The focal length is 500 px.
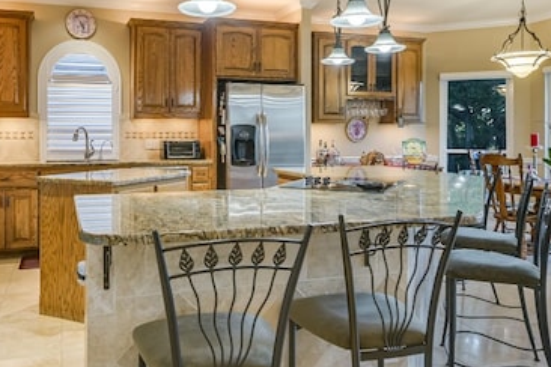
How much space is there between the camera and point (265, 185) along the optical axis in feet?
18.2

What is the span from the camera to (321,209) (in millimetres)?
2079

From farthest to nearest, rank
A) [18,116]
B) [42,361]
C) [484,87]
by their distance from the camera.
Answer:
[484,87]
[18,116]
[42,361]

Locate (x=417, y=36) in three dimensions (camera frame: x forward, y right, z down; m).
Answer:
(7.14, 1.99, -2.09)

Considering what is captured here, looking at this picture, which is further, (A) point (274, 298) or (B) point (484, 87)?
(B) point (484, 87)

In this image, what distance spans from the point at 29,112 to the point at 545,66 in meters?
6.13

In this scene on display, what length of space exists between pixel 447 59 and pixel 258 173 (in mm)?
3461

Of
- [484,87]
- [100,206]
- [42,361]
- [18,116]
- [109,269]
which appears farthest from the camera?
[484,87]

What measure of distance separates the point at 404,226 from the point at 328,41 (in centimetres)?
483

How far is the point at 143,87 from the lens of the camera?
5362 mm

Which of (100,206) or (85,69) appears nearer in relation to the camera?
(100,206)

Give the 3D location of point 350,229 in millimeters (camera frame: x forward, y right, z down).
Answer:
(1589, 223, 136)

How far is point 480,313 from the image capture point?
12.0ft

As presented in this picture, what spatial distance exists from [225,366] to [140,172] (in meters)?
2.62

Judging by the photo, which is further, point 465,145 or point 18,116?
point 465,145

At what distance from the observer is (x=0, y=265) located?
14.8 ft

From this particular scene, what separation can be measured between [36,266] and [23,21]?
8.20ft

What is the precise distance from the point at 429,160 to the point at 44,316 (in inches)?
209

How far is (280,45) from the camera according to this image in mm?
5748

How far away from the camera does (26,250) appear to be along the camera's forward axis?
483 cm

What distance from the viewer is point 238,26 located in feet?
18.0

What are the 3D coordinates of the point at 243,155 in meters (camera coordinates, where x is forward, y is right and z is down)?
(5.43, -0.36, -0.31)

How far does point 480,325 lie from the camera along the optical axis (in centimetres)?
346
